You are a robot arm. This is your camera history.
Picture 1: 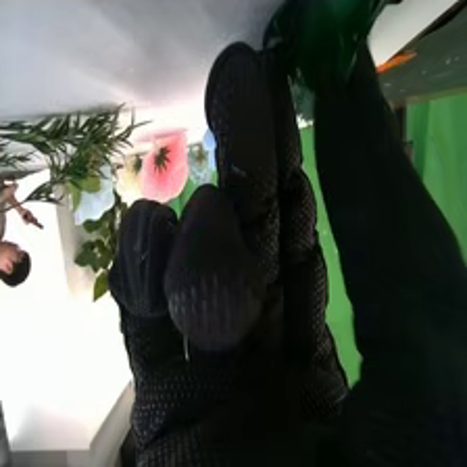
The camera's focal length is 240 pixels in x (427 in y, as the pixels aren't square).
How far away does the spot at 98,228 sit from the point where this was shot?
2.68 m
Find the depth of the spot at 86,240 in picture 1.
2.65 m
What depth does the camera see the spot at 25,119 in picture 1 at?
0.12 m
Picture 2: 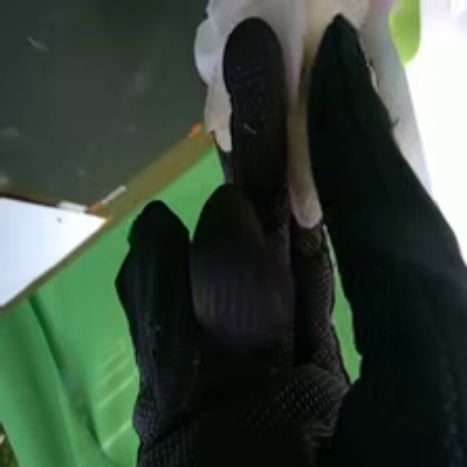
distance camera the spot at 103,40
0.10 m
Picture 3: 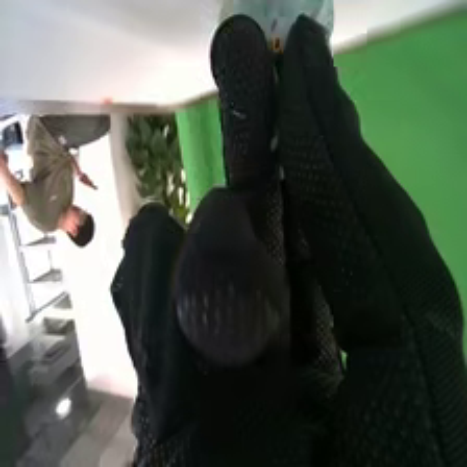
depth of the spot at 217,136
1.26 m
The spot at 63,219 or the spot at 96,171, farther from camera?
the spot at 96,171
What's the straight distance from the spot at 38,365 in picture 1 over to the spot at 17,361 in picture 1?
0.24 m
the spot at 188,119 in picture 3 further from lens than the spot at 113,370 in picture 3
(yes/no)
no
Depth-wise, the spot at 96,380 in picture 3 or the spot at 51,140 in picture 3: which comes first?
the spot at 51,140 in picture 3
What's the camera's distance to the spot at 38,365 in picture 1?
2.58 m
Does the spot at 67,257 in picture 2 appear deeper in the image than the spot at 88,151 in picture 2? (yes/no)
yes
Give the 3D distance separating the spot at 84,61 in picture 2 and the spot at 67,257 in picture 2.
0.29 m
